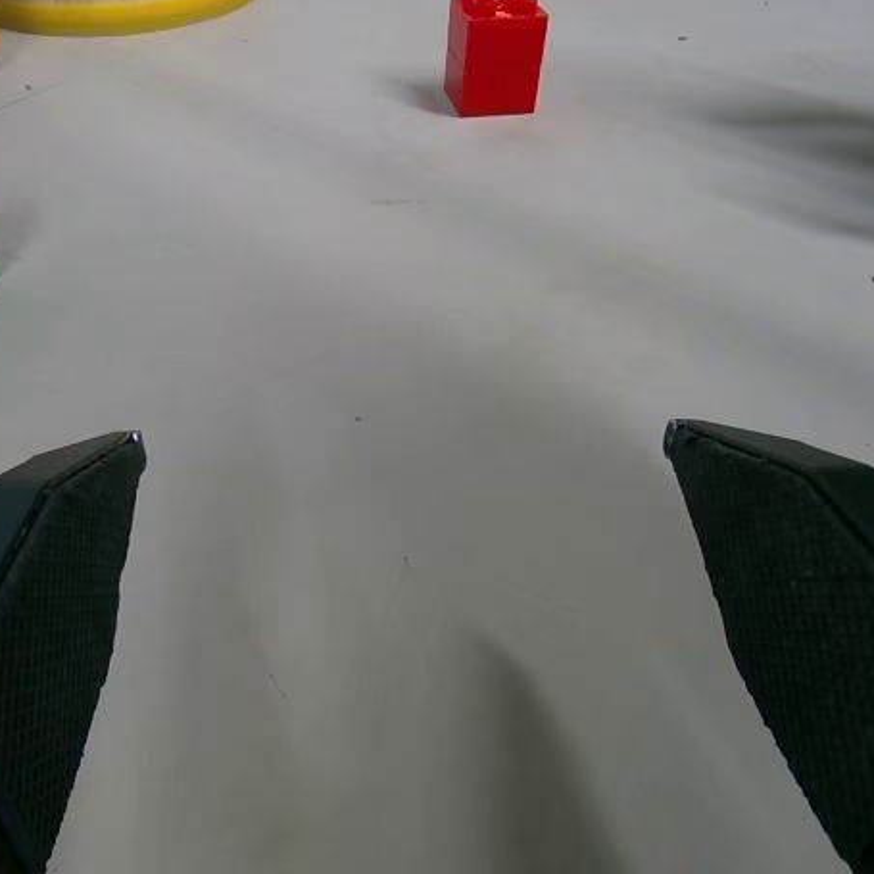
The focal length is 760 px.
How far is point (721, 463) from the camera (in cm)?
8.8
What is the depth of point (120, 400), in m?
0.180
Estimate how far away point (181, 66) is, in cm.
34.5
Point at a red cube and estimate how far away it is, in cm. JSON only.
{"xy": [496, 33], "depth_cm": 27.3}
